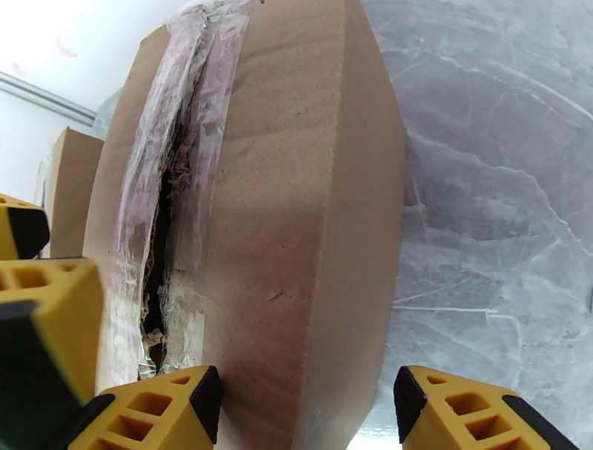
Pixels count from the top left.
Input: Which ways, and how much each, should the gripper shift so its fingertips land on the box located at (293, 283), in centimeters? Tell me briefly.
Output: It needs 1 centimetre left, 3 centimetres up and 1 centimetre forward.
